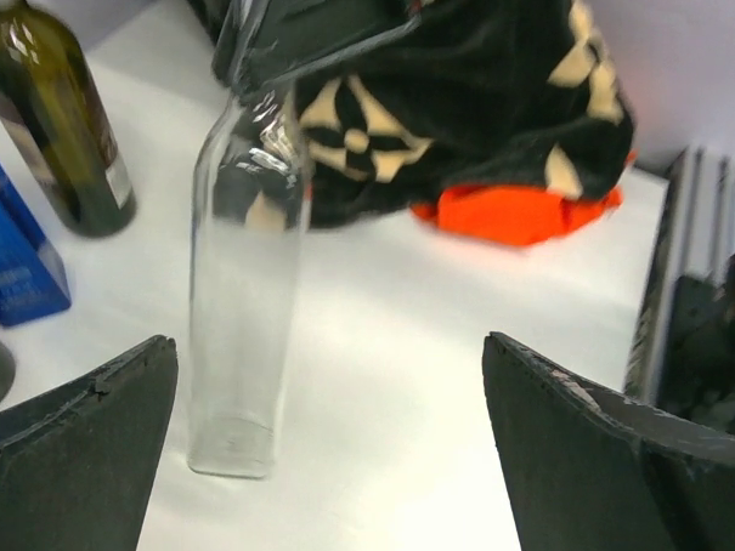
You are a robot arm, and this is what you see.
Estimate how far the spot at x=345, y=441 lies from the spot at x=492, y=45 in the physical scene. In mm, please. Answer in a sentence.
The real-world distance between the spot at x=492, y=45 and the spot at x=345, y=441 is approximately 353 mm.

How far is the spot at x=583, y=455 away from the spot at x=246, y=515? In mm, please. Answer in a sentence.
The actual distance between the spot at x=583, y=455 and the spot at x=246, y=515 is close to 348 mm.

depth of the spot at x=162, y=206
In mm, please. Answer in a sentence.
The estimated depth of the spot at x=162, y=206 from the camera is 522 mm.

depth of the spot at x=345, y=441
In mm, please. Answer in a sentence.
The z-distance from the camera to the spot at x=345, y=441 is 421 mm.

